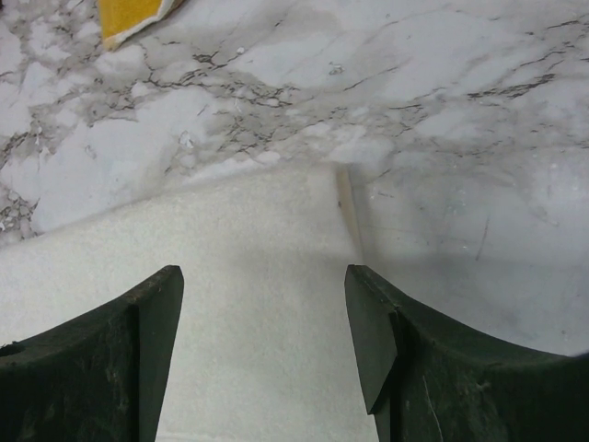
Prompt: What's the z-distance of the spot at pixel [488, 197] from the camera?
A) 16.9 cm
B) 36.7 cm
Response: A) 16.9 cm

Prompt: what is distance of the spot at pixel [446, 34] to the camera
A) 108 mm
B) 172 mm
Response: B) 172 mm

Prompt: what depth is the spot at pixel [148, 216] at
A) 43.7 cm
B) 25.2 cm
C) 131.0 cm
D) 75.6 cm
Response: B) 25.2 cm

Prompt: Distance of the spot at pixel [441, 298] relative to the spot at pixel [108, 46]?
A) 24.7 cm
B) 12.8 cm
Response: A) 24.7 cm

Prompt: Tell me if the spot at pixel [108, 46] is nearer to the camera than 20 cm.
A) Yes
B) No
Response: B) No

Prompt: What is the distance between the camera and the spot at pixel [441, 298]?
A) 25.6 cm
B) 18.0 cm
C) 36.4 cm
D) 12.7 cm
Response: B) 18.0 cm

